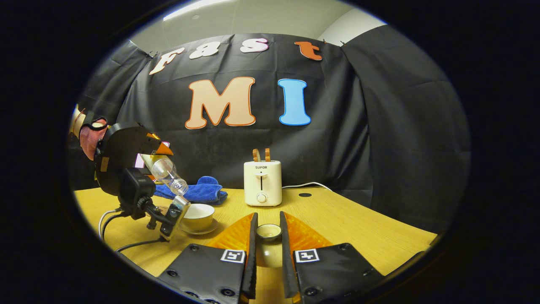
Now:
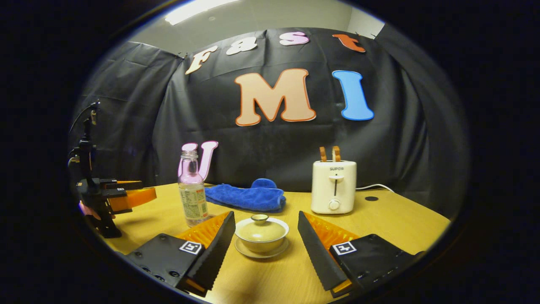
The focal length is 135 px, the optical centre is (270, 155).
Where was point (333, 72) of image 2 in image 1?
[279, 81]
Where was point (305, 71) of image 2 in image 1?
[252, 80]
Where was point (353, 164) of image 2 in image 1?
[278, 163]
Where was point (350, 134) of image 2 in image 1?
[286, 138]
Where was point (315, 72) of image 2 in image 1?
[262, 80]
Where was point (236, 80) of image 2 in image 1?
[190, 86]
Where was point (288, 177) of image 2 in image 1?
[232, 175]
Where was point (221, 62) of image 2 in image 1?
[182, 66]
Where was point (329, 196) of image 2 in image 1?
[257, 190]
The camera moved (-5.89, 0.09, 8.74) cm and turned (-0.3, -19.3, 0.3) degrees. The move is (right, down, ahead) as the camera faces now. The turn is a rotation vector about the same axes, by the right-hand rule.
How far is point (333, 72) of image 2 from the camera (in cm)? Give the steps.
Same point in image 1: (279, 81)
Lens distortion: too large to triangulate
Depth ~ 52.3 cm
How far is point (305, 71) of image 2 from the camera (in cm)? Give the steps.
Same point in image 1: (252, 80)
Lens distortion: too large to triangulate
Depth ~ 56.2 cm
